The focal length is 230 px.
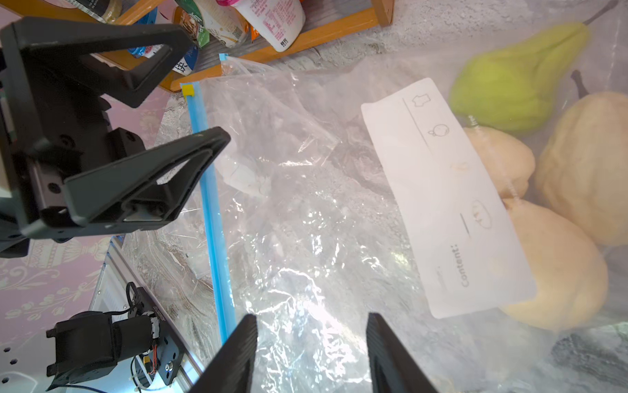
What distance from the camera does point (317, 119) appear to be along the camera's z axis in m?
0.331

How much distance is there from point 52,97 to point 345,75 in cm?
28.8

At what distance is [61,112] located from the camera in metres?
0.127

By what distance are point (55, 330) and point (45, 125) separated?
15.73 inches

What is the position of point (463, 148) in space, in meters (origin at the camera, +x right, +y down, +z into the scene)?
(0.092, -0.028, 0.146)

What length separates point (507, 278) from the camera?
12.7 centimetres

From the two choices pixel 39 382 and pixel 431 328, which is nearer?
pixel 431 328

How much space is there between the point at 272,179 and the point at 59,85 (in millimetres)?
244

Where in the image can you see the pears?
(589,163)

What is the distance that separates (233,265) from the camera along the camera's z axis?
37.7 cm

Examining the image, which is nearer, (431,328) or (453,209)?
(453,209)

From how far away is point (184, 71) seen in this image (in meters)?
0.478

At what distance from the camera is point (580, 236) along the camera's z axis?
0.139 m

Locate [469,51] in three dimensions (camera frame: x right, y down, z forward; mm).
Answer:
(163, -142, 246)

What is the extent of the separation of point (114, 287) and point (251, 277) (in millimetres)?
469

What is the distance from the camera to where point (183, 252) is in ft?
1.473

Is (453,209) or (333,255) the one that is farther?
(333,255)

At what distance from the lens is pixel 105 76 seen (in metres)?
0.151
